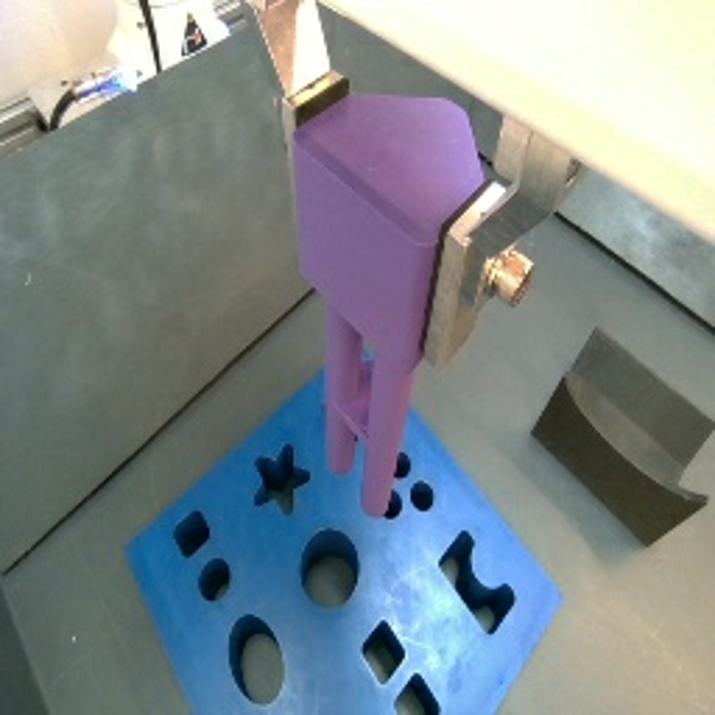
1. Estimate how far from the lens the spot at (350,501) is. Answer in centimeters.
It's 33.5 centimeters away.
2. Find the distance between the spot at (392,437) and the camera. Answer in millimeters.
That's 184 millimeters.
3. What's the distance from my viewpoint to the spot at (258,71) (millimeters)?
About 412 millimeters.
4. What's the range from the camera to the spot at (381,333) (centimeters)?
The spot at (381,333) sits about 15.3 centimeters away.
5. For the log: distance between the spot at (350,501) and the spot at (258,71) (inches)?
They're about 12.2 inches apart.
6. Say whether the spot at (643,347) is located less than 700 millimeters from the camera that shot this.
Yes.
